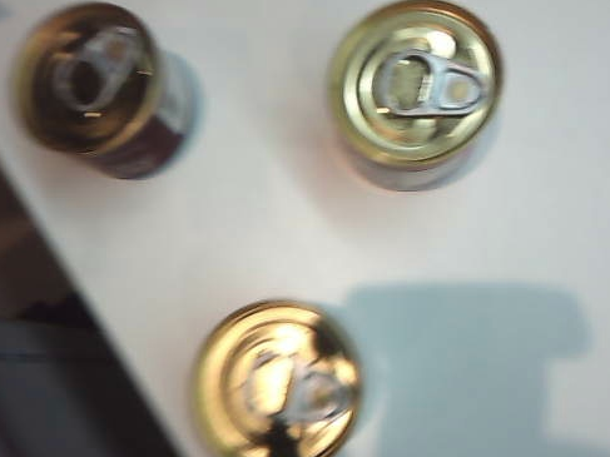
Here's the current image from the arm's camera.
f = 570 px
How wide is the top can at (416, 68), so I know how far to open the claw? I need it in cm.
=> It measures about 5.4 cm.
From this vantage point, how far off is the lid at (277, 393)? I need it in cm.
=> 18.1 cm.
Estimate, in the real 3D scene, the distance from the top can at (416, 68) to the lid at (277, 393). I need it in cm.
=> Best guess: 11.4 cm.
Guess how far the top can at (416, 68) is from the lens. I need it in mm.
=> The depth is 185 mm.
